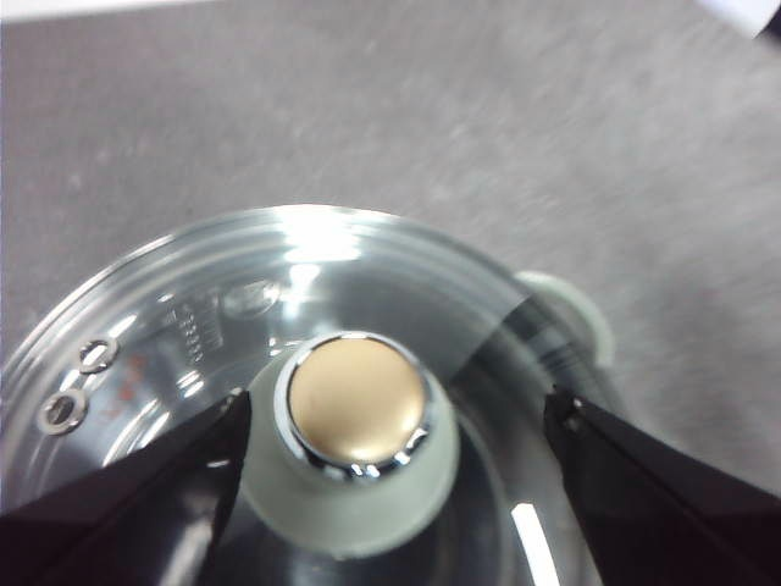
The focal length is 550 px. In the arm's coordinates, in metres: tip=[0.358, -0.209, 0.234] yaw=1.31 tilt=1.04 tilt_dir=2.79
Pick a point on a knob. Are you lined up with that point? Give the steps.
Knob: at (355, 427)
Going straight down, the gripper lands at: (384, 451)
Error right in the image ≈ -0.008 m
Error up in the image ≈ 0.006 m
Image right, in the arm's axes = (cos(yaw), sin(yaw)) = (cos(1.31), sin(1.31)) = (0.258, 0.966)
Image up, in the arm's axes = (-sin(yaw), cos(yaw)) = (-0.966, 0.258)
Move = error right × image right + error up × image up = -0.008 × (0.258, 0.966) + 0.006 × (-0.966, 0.258) = (-0.008, -0.006) m
New position = tip + move = (0.358, -0.209) + (-0.008, -0.006) = (0.350, -0.215) m
Length of the move = √((-0.008)² + (-0.006)²) = 0.010 m
Lined up (within 0.02 m)? 0.010 < 0.02, so yes
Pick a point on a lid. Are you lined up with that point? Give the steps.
Lid: at (183, 318)
Going straight down, the gripper lands at: (384, 451)
Error right in the image ≈ -0.081 m
Error up in the image ≈ 0.083 m
Image right, in the arm's axes = (cos(yaw), sin(yaw)) = (cos(1.31), sin(1.31)) = (0.258, 0.966)
Image up, in the arm's axes = (-sin(yaw), cos(yaw)) = (-0.966, 0.258)
Move = error right × image right + error up × image up = -0.081 × (0.258, 0.966) + 0.083 × (-0.966, 0.258) = (-0.101, -0.057) m
New position = tip + move = (0.358, -0.209) + (-0.101, -0.057) = (0.257, -0.266) m
Length of the move = √((-0.101)² + (-0.057)²) = 0.116 m
Lined up (within 0.02 m)? 0.116 ≥ 0.02, so no
